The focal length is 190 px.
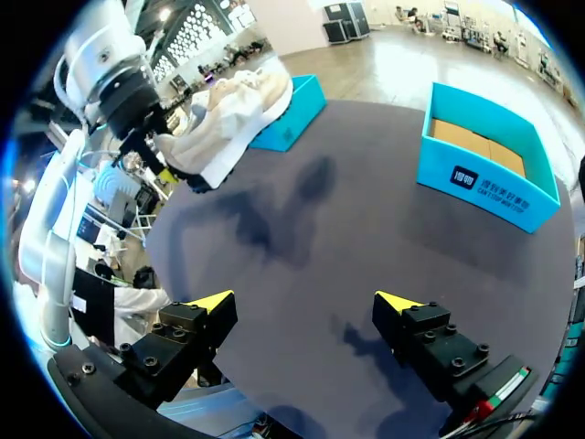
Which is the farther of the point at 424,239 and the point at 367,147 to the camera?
the point at 367,147

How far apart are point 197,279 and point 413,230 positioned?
0.591m

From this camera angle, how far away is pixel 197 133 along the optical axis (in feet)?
0.674

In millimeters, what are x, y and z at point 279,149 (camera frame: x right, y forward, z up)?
(-88, 607, 253)

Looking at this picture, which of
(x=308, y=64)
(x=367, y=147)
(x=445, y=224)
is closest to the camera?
(x=445, y=224)

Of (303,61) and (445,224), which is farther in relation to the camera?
(303,61)

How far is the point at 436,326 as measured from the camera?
0.061 meters

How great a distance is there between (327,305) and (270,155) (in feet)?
1.651

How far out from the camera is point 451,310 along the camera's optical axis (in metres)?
0.259

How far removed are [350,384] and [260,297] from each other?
0.275 meters

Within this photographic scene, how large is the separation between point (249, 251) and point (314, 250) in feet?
0.578

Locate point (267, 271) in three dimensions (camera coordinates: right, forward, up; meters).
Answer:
(-0.089, 0.435, -0.108)

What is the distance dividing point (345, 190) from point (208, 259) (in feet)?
1.418

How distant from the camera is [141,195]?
9.595 ft

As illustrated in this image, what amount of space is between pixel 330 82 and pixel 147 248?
298.6 centimetres

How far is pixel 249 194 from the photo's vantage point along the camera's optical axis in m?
0.571

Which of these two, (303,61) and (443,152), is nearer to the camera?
(443,152)

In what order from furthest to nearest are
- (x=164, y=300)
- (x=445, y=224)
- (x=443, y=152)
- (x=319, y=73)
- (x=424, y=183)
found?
1. (x=319, y=73)
2. (x=164, y=300)
3. (x=424, y=183)
4. (x=445, y=224)
5. (x=443, y=152)

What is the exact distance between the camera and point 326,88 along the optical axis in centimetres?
225.2

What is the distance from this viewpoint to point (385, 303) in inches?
3.68

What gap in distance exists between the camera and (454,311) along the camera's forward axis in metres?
0.255

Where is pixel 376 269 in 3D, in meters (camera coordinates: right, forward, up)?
(0.138, 0.352, -0.087)

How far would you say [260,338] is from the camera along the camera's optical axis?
0.366 meters
